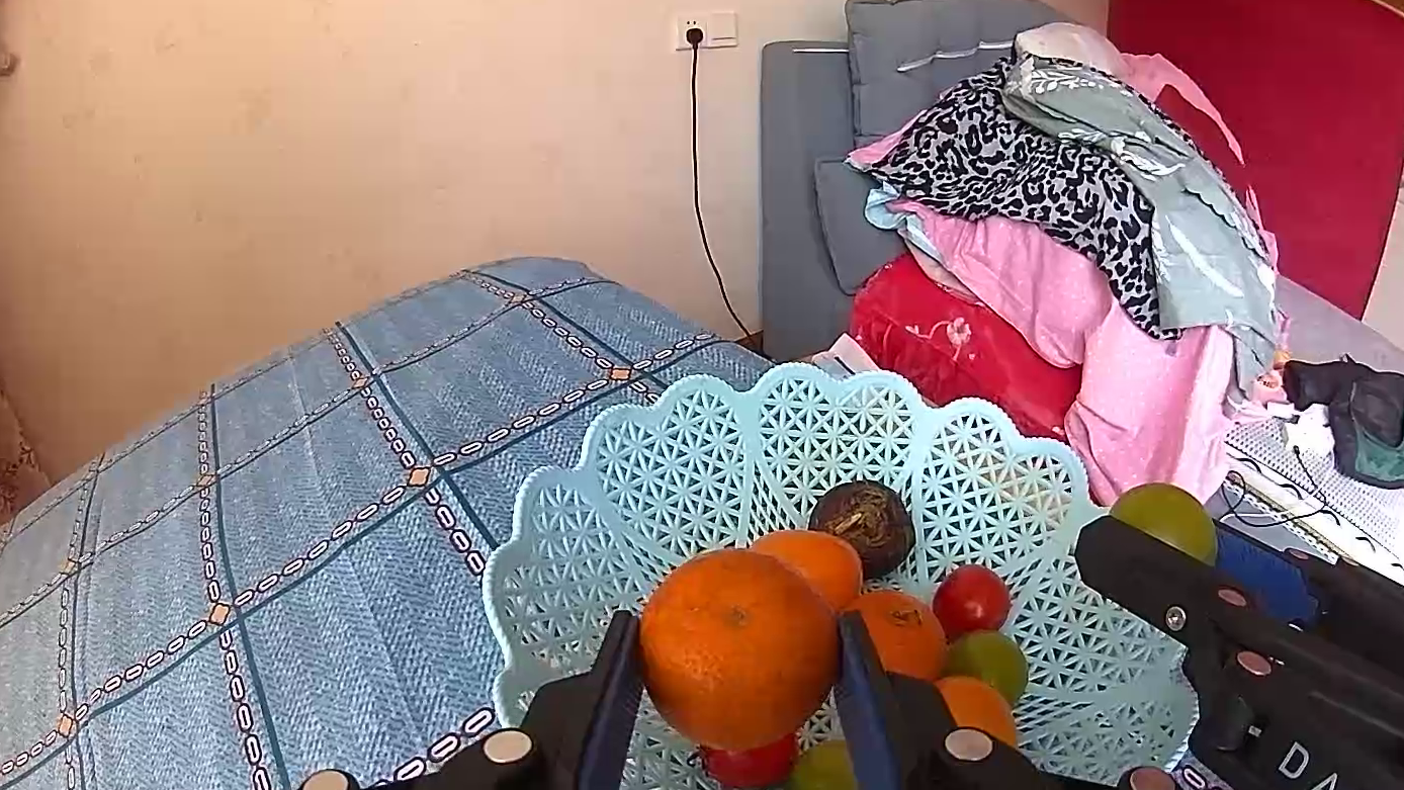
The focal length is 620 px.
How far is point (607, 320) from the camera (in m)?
0.400
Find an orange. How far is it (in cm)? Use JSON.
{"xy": [737, 634], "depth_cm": 10.6}
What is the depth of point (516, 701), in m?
0.136
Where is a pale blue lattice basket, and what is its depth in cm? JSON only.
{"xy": [715, 465], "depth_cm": 25.3}
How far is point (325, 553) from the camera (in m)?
0.250
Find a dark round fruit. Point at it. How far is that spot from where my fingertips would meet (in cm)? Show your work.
Where the fingertips would meet: pixel (732, 637), depth ~ 13.1 cm
Dark round fruit: pixel (867, 516), depth ~ 22.9 cm
Ahead = object depth - fingertip depth = 22.9 - 13.1 = 9.8 cm
Right of the fingertips ~ 5.0 cm
Down from the fingertips ~ -1.9 cm
Straight-line distance = sqrt(ahead**2 + right**2 + down**2) = sqrt(9.8**2 + 5.0**2 + (-1.9)**2) = 11.2 cm
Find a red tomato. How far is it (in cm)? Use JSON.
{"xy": [760, 767], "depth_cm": 16.2}
